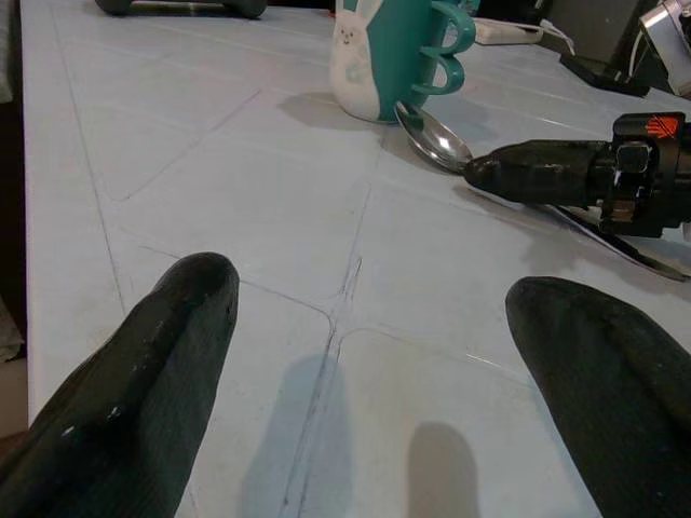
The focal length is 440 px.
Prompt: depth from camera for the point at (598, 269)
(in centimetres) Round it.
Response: 21

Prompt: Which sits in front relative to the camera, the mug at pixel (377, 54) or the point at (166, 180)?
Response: point at (166, 180)

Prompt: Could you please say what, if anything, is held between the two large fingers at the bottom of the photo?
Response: Nothing, they are empty.

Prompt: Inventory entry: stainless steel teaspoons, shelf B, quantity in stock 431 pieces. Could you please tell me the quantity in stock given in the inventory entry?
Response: 431 pieces

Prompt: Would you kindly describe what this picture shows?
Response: A whitish tabletop with a teal and white mug and a metal spoon is seen between two dark gripper fingers, with another black robotic gripper at the spoon on the right.

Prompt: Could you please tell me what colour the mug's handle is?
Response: The mug's handle is teal.

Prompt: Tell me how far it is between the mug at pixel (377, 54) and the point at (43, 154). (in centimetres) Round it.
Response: 20

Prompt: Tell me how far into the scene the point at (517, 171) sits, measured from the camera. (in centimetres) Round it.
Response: 23

